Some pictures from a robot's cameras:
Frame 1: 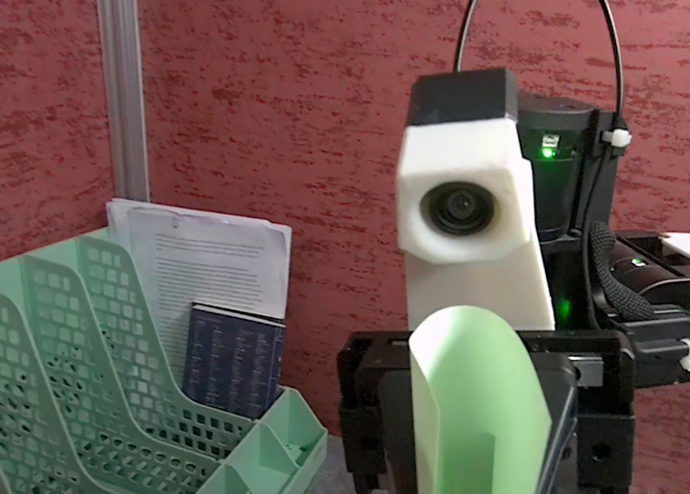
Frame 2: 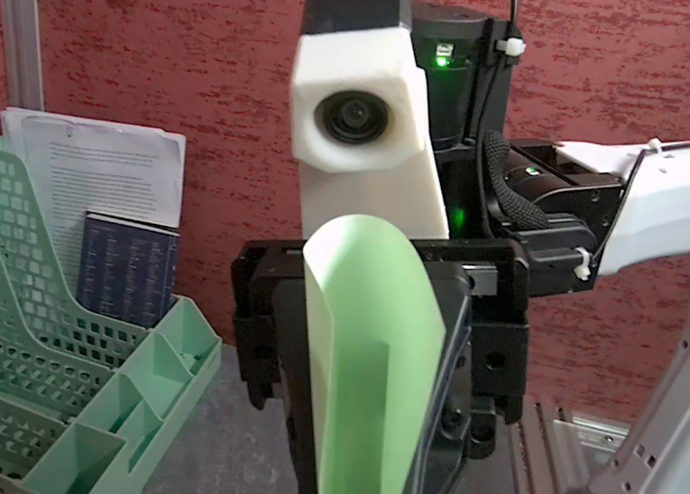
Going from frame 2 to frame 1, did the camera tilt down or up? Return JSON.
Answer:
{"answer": "up"}
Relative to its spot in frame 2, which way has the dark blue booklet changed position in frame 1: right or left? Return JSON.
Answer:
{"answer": "right"}
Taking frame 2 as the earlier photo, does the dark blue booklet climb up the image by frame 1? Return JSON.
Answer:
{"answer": "no"}
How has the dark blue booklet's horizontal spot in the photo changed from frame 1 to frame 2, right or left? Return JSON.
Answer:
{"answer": "left"}
